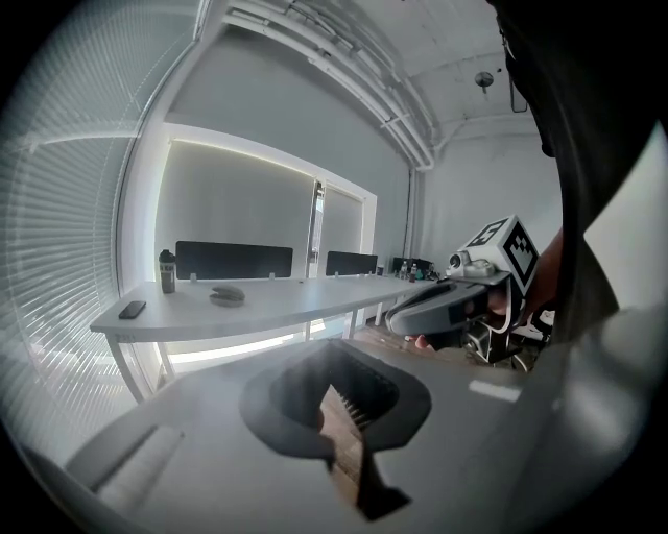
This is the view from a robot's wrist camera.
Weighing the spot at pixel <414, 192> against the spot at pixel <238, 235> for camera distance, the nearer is the spot at pixel <238, 235>.
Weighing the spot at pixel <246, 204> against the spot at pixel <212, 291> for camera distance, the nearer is the spot at pixel <212, 291>.
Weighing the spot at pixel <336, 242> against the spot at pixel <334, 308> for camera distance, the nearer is the spot at pixel <334, 308>.
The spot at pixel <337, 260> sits 157.2 cm from the camera.
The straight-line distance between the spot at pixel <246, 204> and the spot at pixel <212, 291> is 76.9 cm.
